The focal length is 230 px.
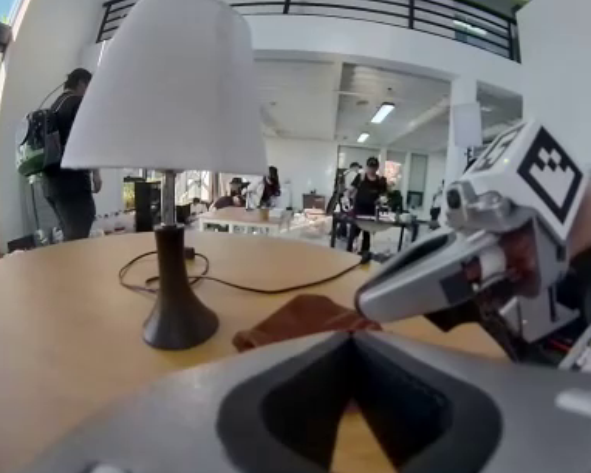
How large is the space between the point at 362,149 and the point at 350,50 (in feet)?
8.853

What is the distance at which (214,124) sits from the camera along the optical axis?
17.0 cm

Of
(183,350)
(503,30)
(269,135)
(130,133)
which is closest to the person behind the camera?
(130,133)

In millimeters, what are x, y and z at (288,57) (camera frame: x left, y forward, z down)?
(148, 2202, -1991)

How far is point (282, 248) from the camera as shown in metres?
0.599

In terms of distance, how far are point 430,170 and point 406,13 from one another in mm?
3161

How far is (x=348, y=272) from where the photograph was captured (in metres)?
0.450

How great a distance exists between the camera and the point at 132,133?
0.447 feet

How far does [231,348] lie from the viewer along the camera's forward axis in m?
0.238

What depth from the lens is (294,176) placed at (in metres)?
4.877

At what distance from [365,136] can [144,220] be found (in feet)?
14.985

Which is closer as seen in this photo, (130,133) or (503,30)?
(130,133)

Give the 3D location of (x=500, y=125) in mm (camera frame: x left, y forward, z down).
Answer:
(-3561, 2843, -1951)

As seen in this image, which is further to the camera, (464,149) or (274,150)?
(274,150)

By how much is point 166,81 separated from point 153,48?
0.096 ft

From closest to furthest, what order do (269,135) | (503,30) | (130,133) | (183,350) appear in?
(130,133), (183,350), (503,30), (269,135)

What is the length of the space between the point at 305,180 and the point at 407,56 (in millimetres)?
3227

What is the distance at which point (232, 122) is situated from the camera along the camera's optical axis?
18.5cm

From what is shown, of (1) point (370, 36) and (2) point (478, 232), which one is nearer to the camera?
(2) point (478, 232)

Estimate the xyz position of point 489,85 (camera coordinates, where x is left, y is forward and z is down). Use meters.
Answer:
(-2.151, 1.746, -1.727)

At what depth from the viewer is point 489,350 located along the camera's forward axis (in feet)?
0.643

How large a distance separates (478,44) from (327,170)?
11.358ft

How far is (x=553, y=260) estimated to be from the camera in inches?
3.78
